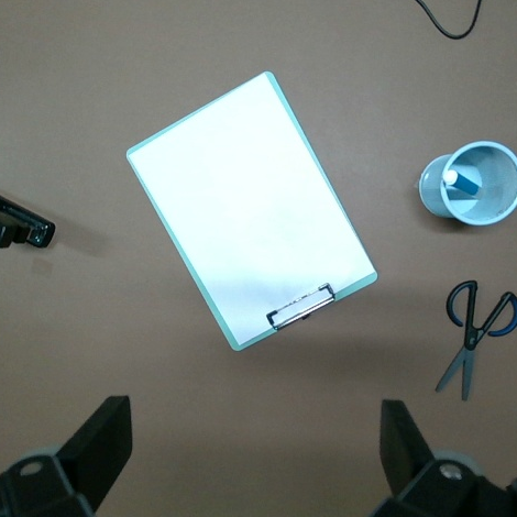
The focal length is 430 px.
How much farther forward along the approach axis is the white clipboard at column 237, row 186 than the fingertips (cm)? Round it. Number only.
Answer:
42
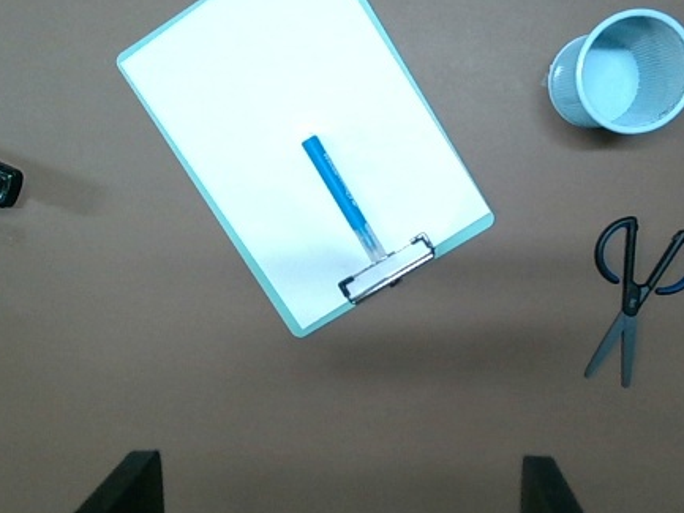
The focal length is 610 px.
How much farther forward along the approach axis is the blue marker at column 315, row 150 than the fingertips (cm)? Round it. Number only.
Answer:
39
